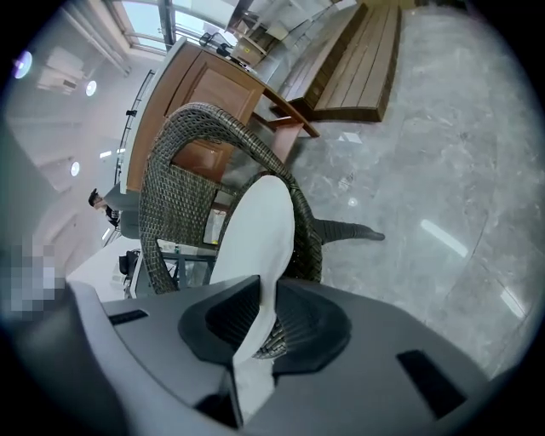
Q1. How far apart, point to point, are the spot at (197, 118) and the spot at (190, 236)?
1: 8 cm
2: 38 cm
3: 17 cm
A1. 2

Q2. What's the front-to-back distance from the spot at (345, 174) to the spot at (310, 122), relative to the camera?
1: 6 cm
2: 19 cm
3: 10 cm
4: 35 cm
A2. 2

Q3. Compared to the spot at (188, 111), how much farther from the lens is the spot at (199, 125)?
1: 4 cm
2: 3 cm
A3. 2

